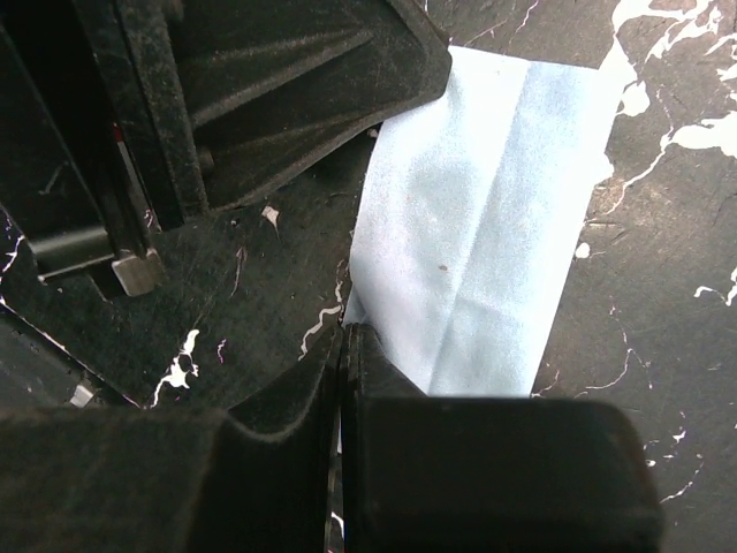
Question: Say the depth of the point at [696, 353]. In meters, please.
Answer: About 0.134 meters

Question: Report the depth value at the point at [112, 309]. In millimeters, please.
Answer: About 171 millimeters

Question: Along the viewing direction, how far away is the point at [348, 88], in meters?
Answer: About 0.106 meters

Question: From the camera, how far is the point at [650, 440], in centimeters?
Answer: About 14.2 centimeters

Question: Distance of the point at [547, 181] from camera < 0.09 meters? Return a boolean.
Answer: False

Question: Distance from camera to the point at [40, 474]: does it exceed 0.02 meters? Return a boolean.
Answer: True

